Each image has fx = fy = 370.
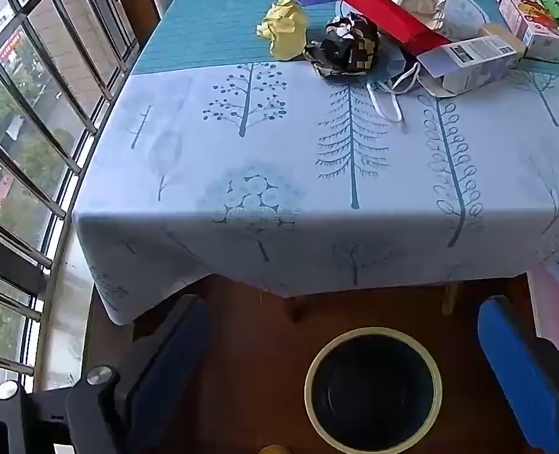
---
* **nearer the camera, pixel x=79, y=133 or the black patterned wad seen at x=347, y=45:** the black patterned wad seen at x=347, y=45
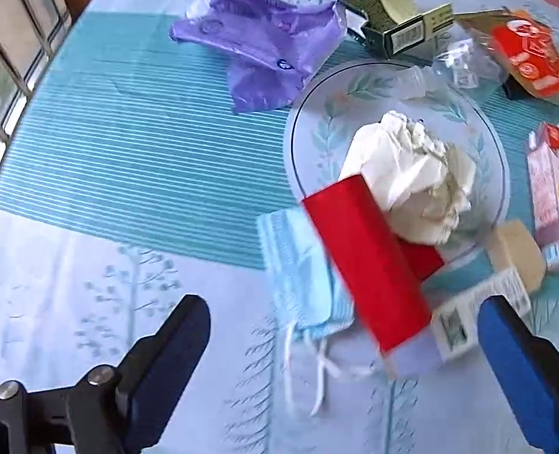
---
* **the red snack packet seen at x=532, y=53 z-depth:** 29.7 centimeters
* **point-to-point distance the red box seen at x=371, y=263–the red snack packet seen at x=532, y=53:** 32.7 centimeters
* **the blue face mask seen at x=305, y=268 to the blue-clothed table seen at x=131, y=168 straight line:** 15.4 centimeters
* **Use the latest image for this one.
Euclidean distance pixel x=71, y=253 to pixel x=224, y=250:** 12.1 centimeters
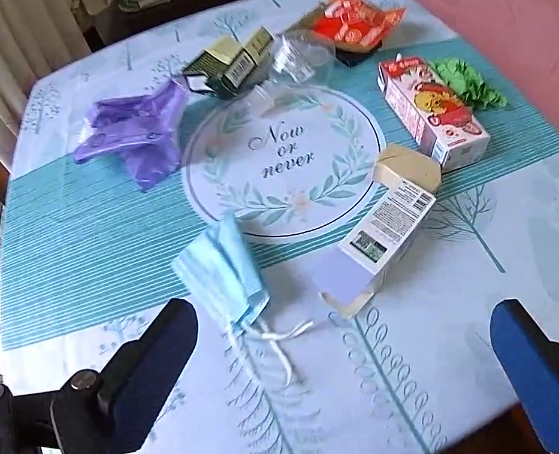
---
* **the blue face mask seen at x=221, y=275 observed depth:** 28.3 centimeters
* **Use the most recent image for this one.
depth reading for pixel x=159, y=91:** 35.1 centimeters
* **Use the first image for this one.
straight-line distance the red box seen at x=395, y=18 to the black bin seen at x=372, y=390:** 76.3 centimeters
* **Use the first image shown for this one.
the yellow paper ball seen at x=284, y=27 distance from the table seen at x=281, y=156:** 14.5 centimeters
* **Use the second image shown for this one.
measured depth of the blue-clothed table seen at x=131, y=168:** 27.0 centimeters
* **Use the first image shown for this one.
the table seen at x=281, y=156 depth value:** 31.2 centimeters
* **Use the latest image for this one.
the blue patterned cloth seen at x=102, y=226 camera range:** 34.2 centimeters
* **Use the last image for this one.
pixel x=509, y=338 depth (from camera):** 9.0 centimeters
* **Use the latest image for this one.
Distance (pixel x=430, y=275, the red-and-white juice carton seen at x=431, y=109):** 15.4 centimeters
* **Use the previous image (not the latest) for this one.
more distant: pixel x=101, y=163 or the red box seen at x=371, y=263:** pixel x=101, y=163
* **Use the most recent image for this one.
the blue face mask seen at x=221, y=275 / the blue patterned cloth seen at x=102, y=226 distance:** 15.1 centimeters
